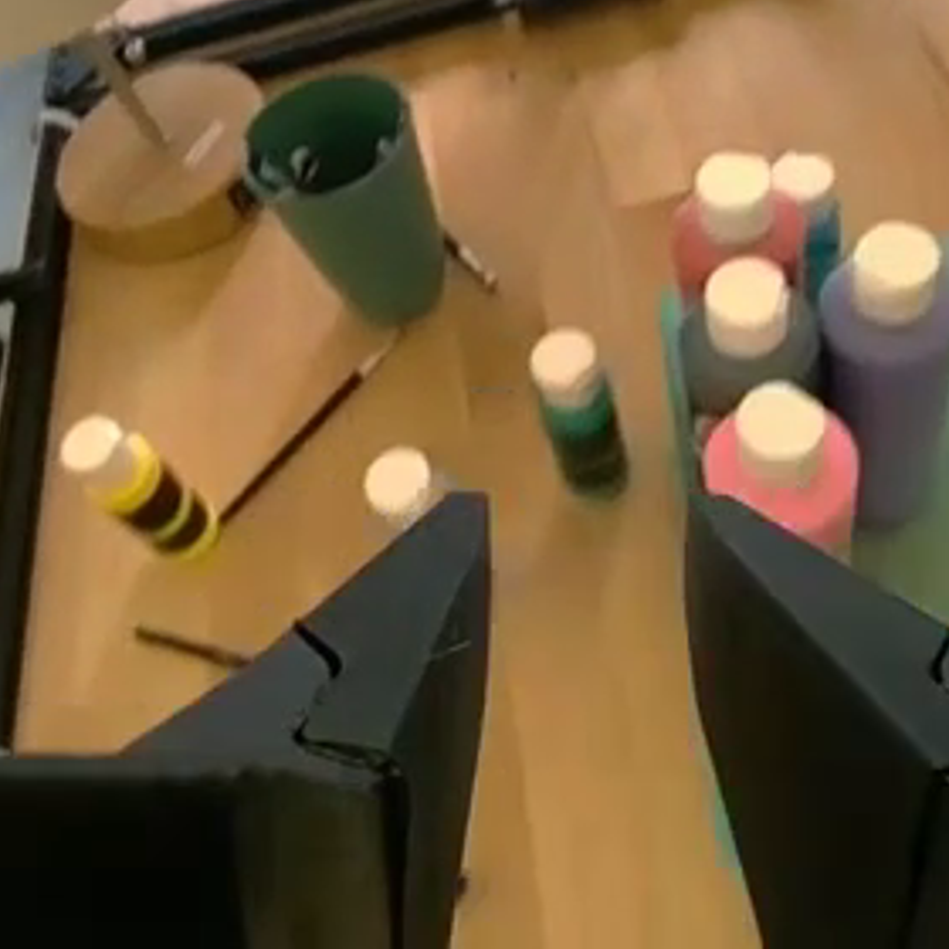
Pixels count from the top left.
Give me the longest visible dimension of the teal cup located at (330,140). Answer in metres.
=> About 0.128 metres
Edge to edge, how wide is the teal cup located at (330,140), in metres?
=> About 0.071 metres
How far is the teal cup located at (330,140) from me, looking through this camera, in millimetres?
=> About 554 millimetres
